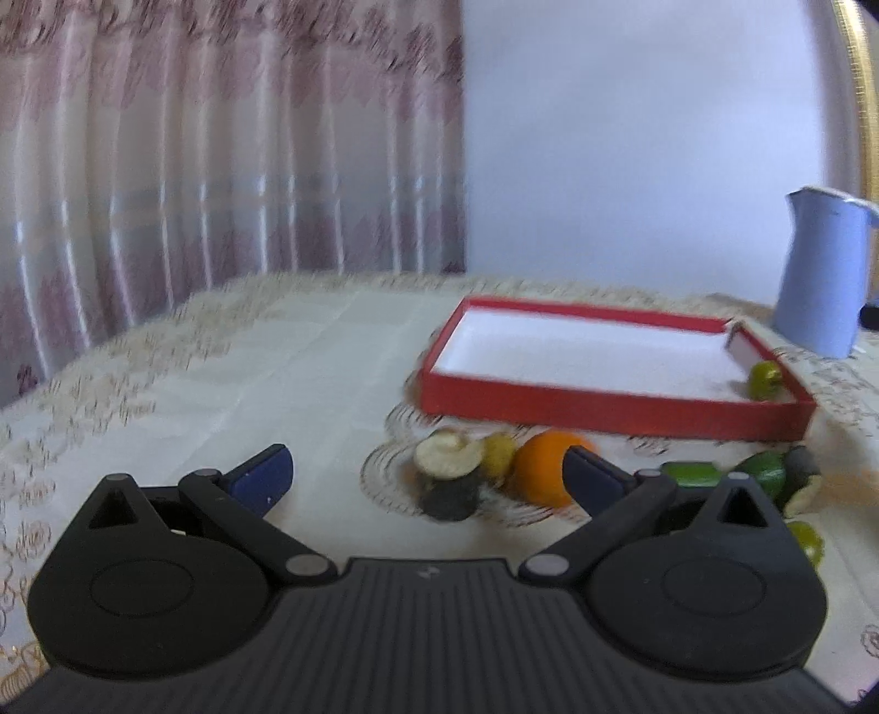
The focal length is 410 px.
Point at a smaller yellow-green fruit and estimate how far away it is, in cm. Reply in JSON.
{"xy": [498, 453], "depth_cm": 20.7}
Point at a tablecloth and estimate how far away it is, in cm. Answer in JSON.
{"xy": [248, 374], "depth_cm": 33.8}
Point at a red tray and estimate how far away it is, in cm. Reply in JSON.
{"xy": [605, 410], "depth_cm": 24.5}
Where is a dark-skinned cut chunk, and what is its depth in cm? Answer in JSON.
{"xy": [448, 478], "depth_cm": 18.1}
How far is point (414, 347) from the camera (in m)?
0.393
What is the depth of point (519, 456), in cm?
19.6
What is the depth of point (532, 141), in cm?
110.1
